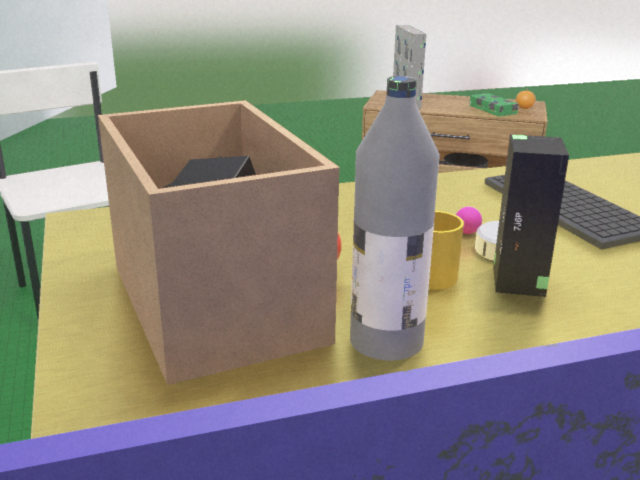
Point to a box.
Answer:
(529, 214)

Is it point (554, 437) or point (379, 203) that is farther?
point (379, 203)

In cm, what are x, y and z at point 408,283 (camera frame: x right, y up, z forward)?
(9.6, -4.7, 79.0)

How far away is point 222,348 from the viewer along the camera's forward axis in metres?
0.794

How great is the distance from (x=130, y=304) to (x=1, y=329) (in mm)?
1932

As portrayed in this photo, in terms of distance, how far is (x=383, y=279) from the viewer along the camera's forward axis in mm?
787

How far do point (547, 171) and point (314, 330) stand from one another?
0.347 m

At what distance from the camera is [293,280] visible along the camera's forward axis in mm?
798

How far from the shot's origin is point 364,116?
280.0 cm

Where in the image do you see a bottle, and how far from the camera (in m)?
(393, 228), 0.760 m

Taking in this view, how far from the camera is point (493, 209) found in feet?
4.061

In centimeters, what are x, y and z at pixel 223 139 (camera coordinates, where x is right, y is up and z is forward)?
(-13.4, 13.9, 100.9)

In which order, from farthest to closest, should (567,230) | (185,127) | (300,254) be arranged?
(567,230) > (185,127) > (300,254)

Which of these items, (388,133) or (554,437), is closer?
(554,437)

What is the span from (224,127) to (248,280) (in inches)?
12.13

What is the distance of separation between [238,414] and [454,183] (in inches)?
40.81

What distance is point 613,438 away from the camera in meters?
0.458

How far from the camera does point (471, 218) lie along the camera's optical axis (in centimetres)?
112.0

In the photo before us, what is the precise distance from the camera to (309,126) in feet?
16.409
